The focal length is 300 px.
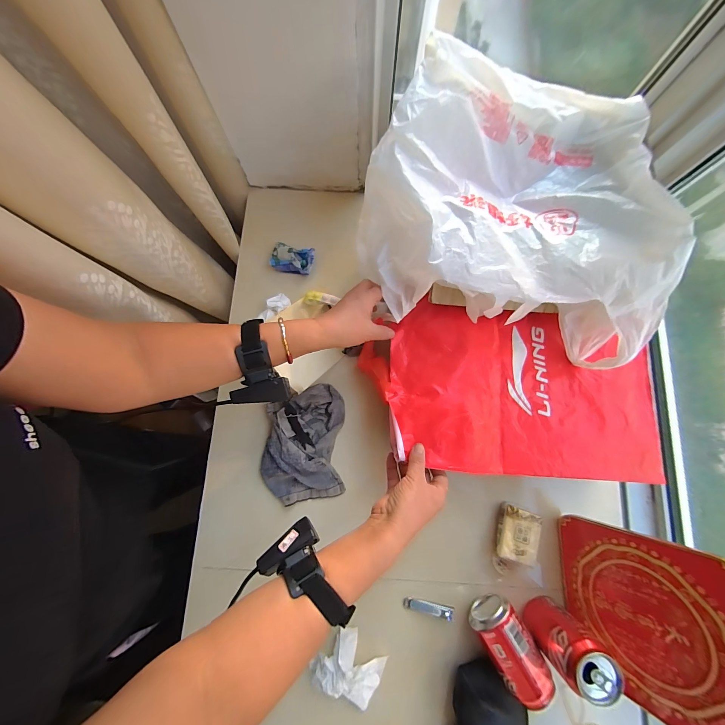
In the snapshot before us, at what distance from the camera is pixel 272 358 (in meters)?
0.377

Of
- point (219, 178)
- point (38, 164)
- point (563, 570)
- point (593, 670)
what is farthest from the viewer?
point (219, 178)

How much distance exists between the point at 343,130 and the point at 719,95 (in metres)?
0.506

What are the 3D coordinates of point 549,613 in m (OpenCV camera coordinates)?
(0.262, 0.352, 0.427)

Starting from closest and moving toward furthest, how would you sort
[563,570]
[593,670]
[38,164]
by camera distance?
1. [38,164]
2. [593,670]
3. [563,570]

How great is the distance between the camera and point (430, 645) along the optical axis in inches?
17.70

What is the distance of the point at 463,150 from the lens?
408 millimetres

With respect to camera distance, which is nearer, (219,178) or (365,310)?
(365,310)

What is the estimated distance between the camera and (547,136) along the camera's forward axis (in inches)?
16.91

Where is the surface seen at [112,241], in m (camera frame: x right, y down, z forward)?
(-0.281, -0.137, 0.343)

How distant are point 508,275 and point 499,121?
0.223 m

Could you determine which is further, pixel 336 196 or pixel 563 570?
pixel 336 196

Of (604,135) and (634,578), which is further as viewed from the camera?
(604,135)

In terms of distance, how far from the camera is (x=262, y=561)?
34.5cm

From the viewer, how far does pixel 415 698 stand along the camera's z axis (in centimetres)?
43.9

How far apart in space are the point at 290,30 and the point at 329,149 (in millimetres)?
147

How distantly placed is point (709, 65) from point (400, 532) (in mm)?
696

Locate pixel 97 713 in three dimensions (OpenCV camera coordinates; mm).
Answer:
(-178, 236, 204)

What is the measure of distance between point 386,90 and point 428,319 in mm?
379

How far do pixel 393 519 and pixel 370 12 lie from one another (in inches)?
22.38

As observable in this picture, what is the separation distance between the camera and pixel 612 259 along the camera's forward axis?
0.376 meters

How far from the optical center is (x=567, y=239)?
39.9cm

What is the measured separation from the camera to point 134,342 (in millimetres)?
296
